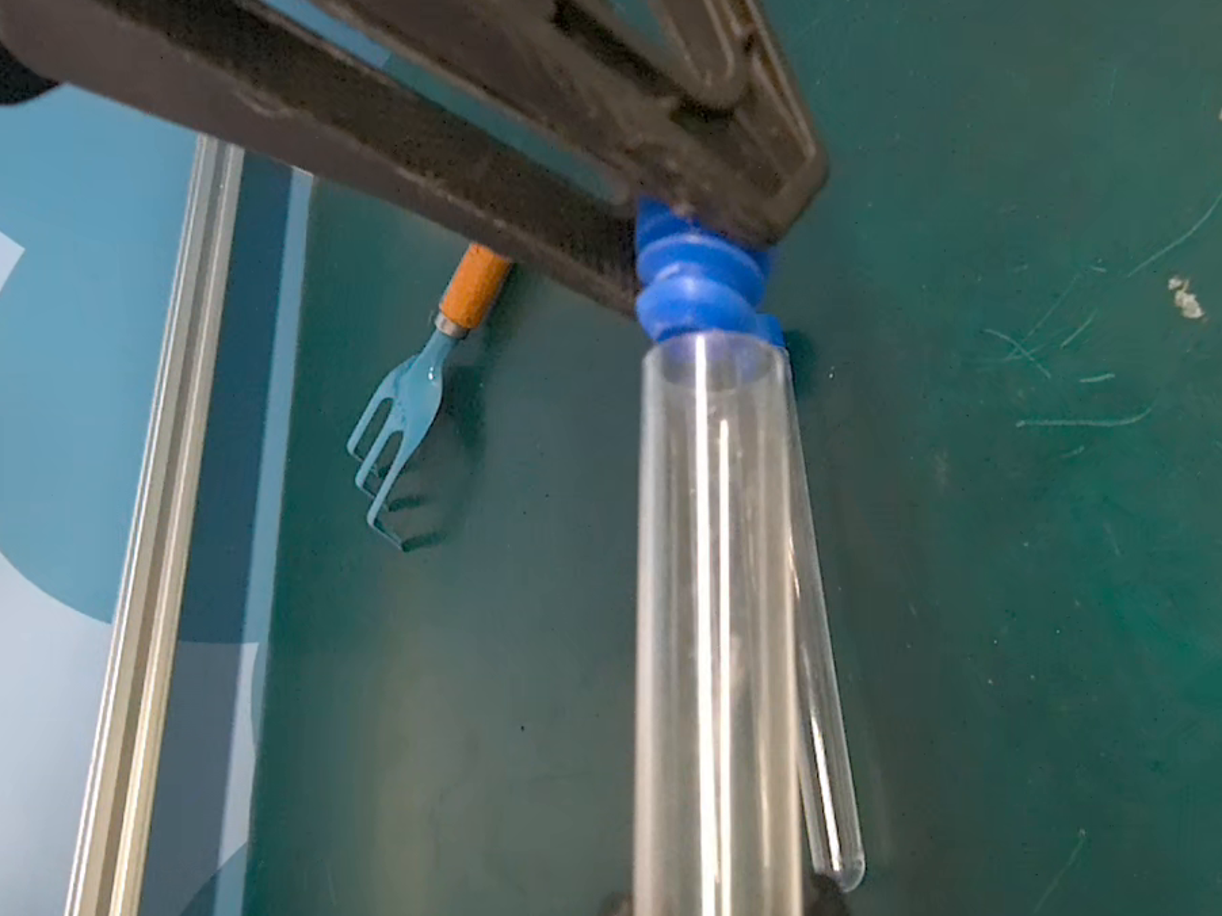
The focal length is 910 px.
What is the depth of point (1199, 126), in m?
0.215
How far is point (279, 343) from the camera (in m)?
0.676
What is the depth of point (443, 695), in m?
0.402
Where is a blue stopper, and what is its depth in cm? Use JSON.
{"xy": [701, 274], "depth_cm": 8.8}
